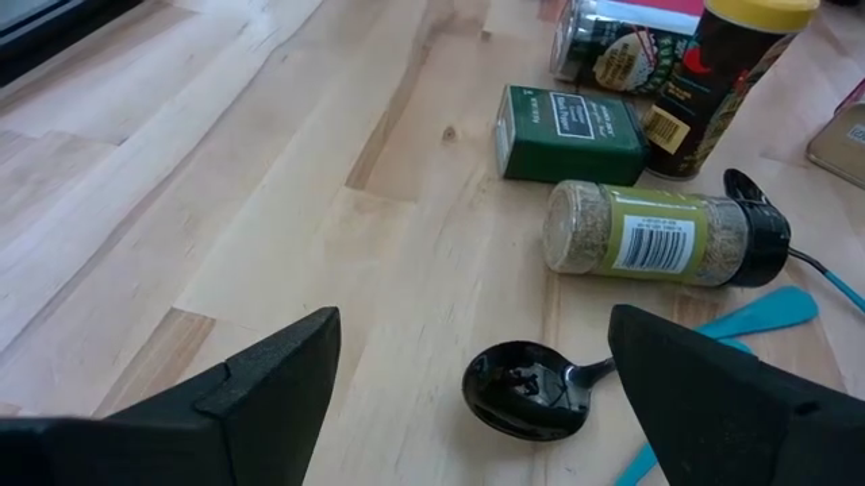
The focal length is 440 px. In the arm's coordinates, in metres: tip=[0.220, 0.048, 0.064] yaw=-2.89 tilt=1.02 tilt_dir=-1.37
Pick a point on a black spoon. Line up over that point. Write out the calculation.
Black spoon: pixel (527, 389)
Spot straight below the gripper: (444, 422)
Error right in the image ≈ 0.028 m
Error up in the image ≈ 0.005 m
Image right, in the arm's axes = (cos(yaw), sin(yaw)) = (cos(-2.89), sin(-2.89)) = (-0.969, -0.249)
Image up, in the arm's axes = (-sin(yaw), cos(yaw)) = (0.249, -0.969)
Move = error right × image right + error up × image up = 0.028 × (-0.969, -0.249) + 0.005 × (0.249, -0.969) = (-0.026, -0.012) m
Goal = tip + move = (0.220, 0.048) + (-0.026, -0.012) = (0.194, 0.036) m
Distance to move = √((-0.026)² + (-0.012)²) = 0.029 m
Lined up already (within 0.02 m)? 0.029 ≥ 0.02, so no
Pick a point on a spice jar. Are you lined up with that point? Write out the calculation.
Spice jar: pixel (623, 231)
Spot straight below the gripper: (444, 422)
Error right in the image ≈ 0.077 m
Error up in the image ≈ 0.073 m
Image right, in the arm's axes = (cos(yaw), sin(yaw)) = (cos(-2.89), sin(-2.89)) = (-0.969, -0.249)
Image up, in the arm's axes = (-sin(yaw), cos(yaw)) = (0.249, -0.969)
Move = error right × image right + error up × image up = 0.077 × (-0.969, -0.249) + 0.073 × (0.249, -0.969) = (-0.056, -0.090) m
Goal = tip + move = (0.220, 0.048) + (-0.056, -0.090) = (0.164, -0.042) m
Distance to move = √((-0.056)² + (-0.090)²) = 0.106 m
Lined up (within 0.02 m)? 0.106 ≥ 0.02, so no
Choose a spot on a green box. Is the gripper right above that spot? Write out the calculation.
Green box: pixel (569, 135)
Spot straight below the gripper: (444, 422)
Error right in the image ≈ 0.068 m
Error up in the image ≈ 0.150 m
Image right, in the arm's axes = (cos(yaw), sin(yaw)) = (cos(-2.89), sin(-2.89)) = (-0.969, -0.249)
Image up, in the arm's axes = (-sin(yaw), cos(yaw)) = (0.249, -0.969)
Move = error right × image right + error up × image up = 0.068 × (-0.969, -0.249) + 0.150 × (0.249, -0.969) = (-0.029, -0.162) m
Goal = tip + move = (0.220, 0.048) + (-0.029, -0.162) = (0.191, -0.114) m
Distance to move = √((-0.029)² + (-0.162)²) = 0.165 m
Lined up (within 0.02 m)? 0.165 ≥ 0.02, so no
